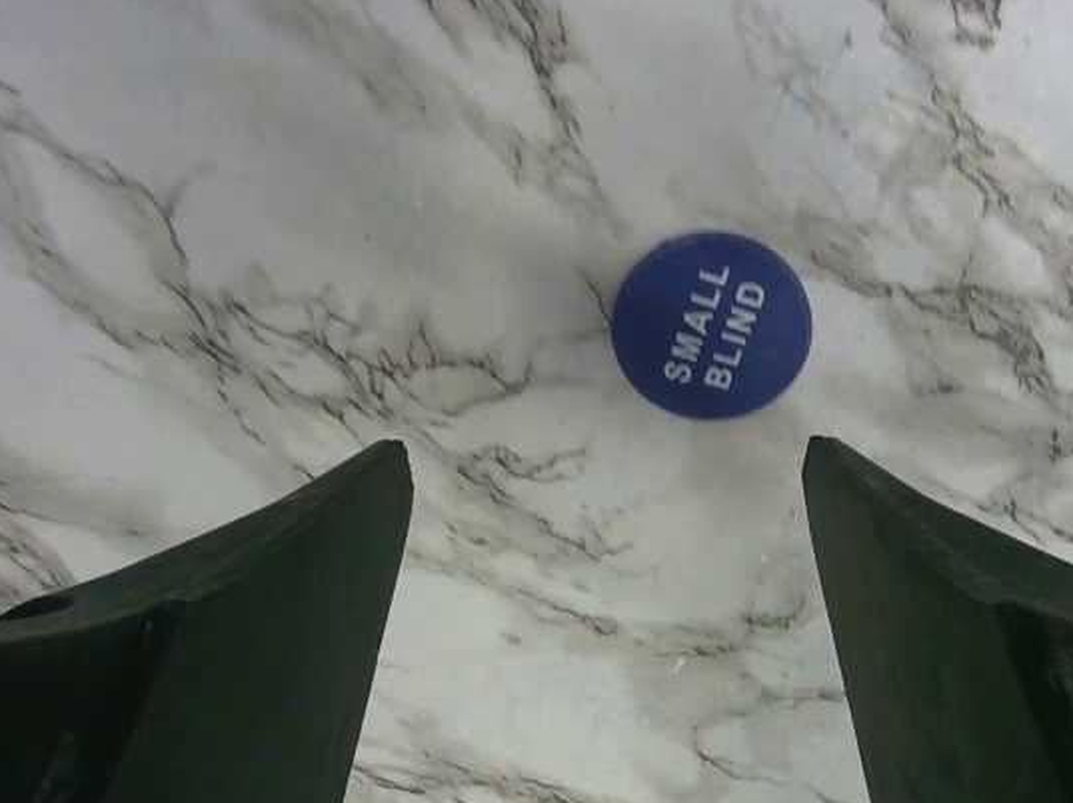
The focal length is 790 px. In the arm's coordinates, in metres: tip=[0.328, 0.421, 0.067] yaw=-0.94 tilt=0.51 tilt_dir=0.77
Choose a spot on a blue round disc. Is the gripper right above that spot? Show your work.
Blue round disc: pixel (710, 316)
Where the gripper would land: (627, 361)
Error right in the image ~ 0.020 m
Error up in the image ~ 0.012 m
Image right, in the arm's axes = (cos(yaw), sin(yaw)) = (cos(-0.94), sin(-0.94)) = (0.590, -0.808)
Image up, in the arm's axes = (-sin(yaw), cos(yaw)) = (0.808, 0.590)
Move = error right * image right + error up * image up = 0.020 * (0.590, -0.808) + 0.012 * (0.808, 0.590) = (0.021, -0.009) m
New position = tip + move = (0.328, 0.421) + (0.021, -0.009) = (0.349, 0.412) m
Length of the move = sqrt(0.021**2 + (-0.009)**2) = 0.023 m
Lined up (within 0.02 m)? 0.023 >= 0.02, so no
